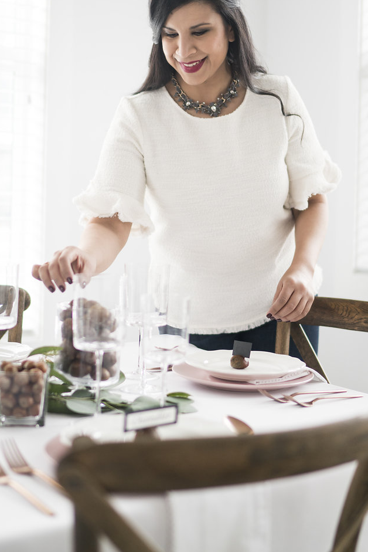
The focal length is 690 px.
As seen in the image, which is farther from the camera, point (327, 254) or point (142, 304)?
point (327, 254)

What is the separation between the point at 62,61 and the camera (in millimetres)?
2524

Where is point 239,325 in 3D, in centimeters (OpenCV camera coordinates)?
(13, 12, 166)

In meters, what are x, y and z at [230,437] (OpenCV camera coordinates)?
(0.03, 0.12, 0.51)

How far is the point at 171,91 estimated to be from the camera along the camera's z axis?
5.66 feet

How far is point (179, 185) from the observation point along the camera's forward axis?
1657mm

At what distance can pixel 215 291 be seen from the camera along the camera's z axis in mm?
1660

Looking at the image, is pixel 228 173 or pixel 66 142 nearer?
pixel 228 173

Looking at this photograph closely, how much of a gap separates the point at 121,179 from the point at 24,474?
0.94 metres

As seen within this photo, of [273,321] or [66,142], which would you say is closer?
[273,321]

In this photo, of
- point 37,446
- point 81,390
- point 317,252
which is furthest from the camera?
point 317,252

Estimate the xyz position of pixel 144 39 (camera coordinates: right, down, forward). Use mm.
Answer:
(-160, -964, 2716)

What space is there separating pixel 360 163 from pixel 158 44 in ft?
4.09

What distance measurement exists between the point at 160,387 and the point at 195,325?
53 cm

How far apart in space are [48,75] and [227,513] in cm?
210

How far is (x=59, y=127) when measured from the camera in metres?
2.54

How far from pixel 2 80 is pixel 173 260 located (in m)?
1.26

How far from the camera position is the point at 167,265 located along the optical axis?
110 centimetres

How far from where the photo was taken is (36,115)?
2555 mm

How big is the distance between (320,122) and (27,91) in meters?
1.19

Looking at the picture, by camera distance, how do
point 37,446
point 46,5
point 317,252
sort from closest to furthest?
point 37,446 < point 317,252 < point 46,5

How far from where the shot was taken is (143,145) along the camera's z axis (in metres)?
1.66

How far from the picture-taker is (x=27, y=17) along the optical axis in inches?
98.4
